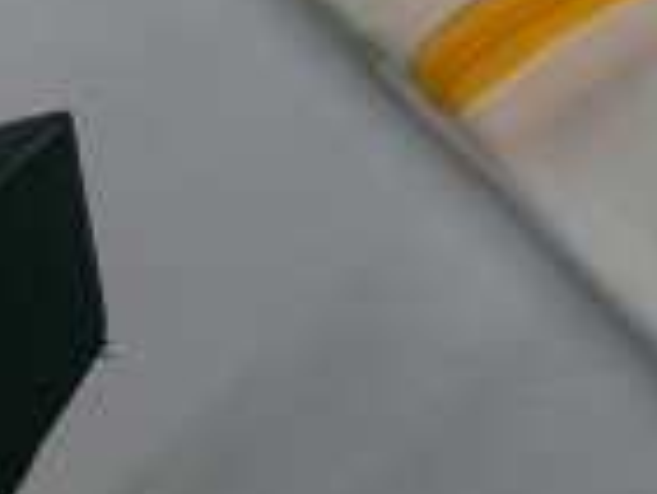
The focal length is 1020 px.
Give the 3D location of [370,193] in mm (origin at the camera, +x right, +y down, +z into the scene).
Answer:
(6, -8, 144)

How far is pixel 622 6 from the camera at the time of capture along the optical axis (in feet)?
0.488

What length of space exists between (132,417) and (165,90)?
0.162 feet

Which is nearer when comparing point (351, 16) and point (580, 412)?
point (580, 412)

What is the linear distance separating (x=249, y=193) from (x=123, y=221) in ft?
0.060

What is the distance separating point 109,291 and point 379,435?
1.69 inches

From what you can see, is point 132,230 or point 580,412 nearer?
point 580,412

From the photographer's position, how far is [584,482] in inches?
4.89

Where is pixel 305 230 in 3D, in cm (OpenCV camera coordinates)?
(-0.3, -0.2, 14.3)

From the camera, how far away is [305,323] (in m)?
0.138

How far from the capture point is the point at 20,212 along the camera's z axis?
0.291 ft

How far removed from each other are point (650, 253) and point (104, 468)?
77 millimetres

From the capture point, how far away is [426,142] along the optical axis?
145 mm

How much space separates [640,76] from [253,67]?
0.058 m

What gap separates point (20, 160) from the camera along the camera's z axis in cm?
8.8

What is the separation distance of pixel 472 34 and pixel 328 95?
0.93 inches

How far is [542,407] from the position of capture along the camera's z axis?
12.9 cm

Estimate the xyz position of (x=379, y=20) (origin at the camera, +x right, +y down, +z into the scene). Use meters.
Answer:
(0.008, -0.035, 0.154)

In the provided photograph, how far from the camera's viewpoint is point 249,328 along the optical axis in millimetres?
139

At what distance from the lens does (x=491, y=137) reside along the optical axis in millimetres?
144
